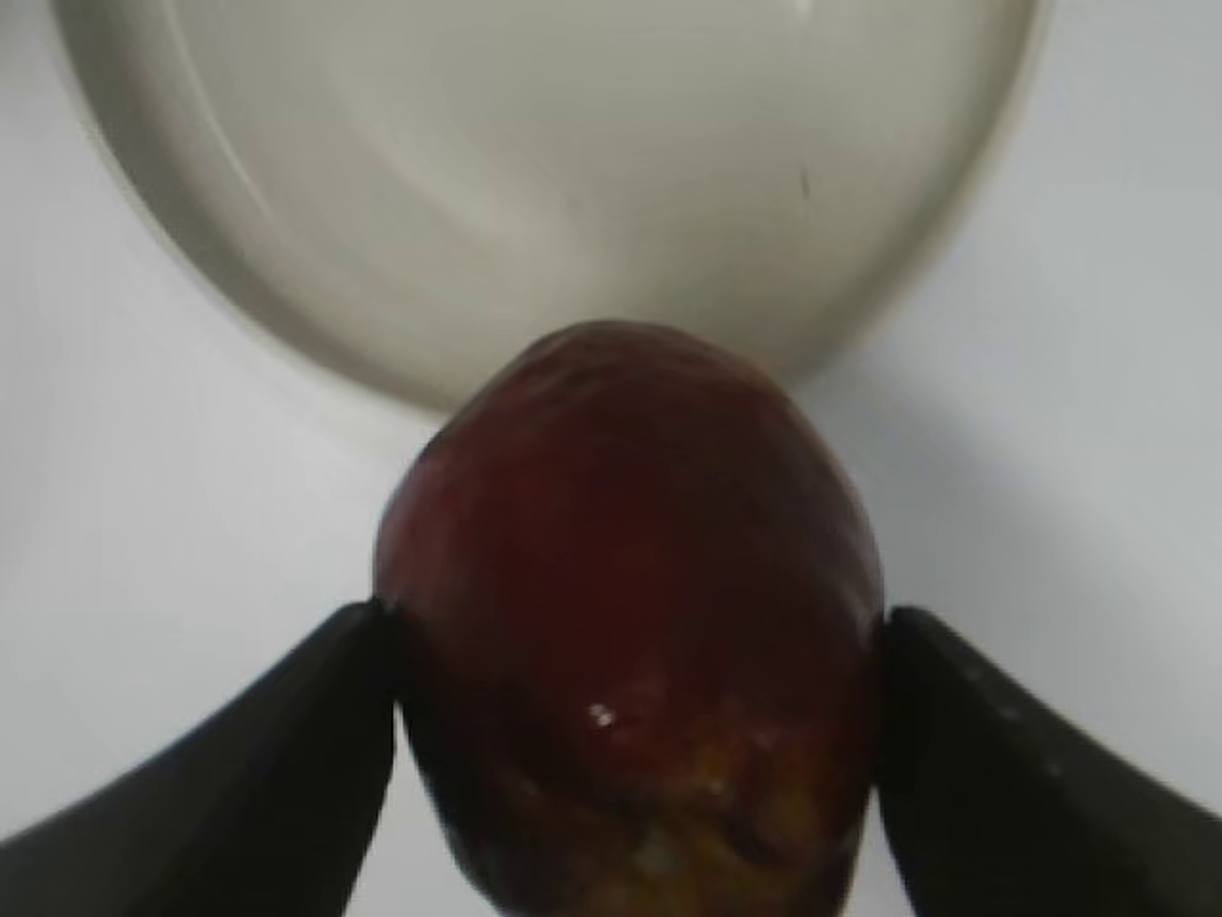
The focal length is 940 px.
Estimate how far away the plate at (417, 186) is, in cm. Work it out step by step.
Actual size ≈ 18.1 cm
Edges: (144, 204), (959, 204)
Apparent size = 959 − 144 = 815 px
Distance = focal length × actual size / apparent size = 940 × 18.1 / 815 = 20.9 cm
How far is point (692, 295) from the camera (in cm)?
21.4
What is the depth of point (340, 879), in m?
0.100
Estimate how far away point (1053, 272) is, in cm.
21.9
